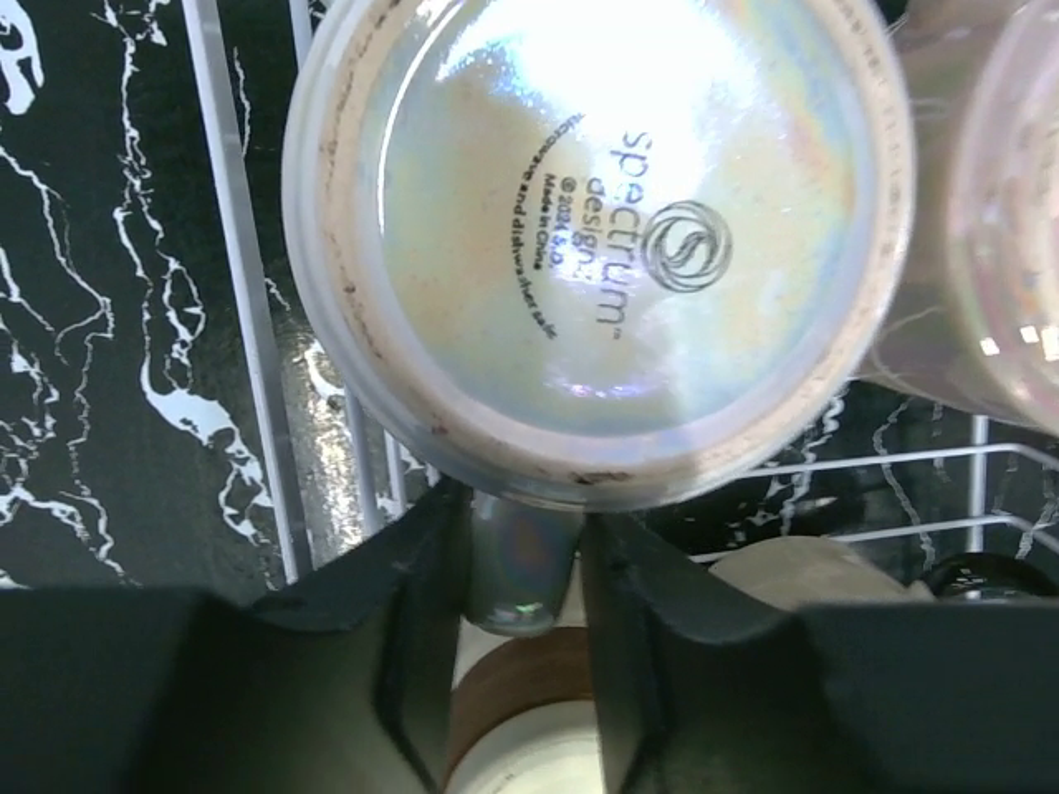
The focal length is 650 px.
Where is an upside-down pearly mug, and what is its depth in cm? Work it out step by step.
Pixel: (596, 248)
Edges: (300, 293), (891, 293)
Span in the image = 891 − 300 = 591 px
Real span ≈ 8.2 cm
Depth = focal length × real span ÷ span in the image = 650 × 8.2 ÷ 591 = 9.0 cm
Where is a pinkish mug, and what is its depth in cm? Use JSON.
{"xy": [993, 215], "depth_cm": 8.9}
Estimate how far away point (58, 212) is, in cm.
20.2
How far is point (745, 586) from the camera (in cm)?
20.2
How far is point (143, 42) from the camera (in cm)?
19.6
